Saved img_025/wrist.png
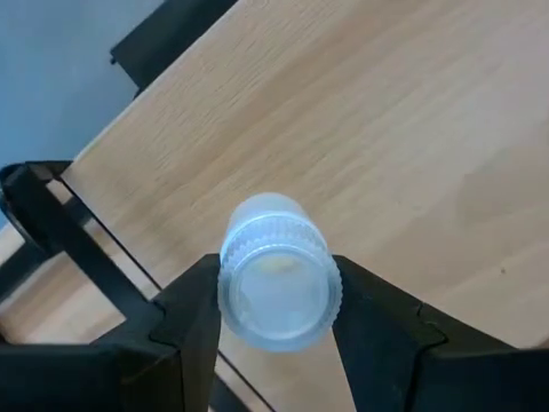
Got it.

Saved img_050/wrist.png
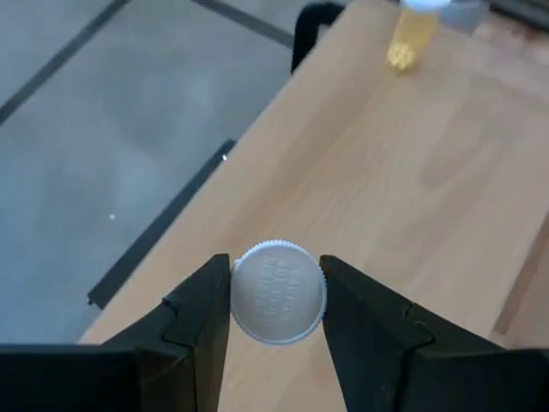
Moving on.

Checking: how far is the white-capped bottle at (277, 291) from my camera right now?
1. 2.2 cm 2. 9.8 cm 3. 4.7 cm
2. 9.8 cm
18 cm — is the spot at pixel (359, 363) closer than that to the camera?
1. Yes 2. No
1. Yes
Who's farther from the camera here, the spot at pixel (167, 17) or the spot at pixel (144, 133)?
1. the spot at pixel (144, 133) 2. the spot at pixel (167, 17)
2. the spot at pixel (167, 17)
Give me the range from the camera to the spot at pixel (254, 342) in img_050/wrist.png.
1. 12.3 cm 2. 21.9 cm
2. 21.9 cm
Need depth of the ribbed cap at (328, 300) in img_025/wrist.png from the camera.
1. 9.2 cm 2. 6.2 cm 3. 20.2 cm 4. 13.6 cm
1. 9.2 cm
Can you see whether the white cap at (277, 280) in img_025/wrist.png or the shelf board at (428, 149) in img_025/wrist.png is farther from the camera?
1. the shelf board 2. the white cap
1. the shelf board
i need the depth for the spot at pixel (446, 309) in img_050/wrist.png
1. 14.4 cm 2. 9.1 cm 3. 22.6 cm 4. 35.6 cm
3. 22.6 cm
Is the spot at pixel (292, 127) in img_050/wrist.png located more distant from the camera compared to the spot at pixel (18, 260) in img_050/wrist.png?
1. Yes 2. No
2. No
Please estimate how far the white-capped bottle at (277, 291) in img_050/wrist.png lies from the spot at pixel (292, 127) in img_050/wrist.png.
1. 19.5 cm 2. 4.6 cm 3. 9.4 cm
1. 19.5 cm
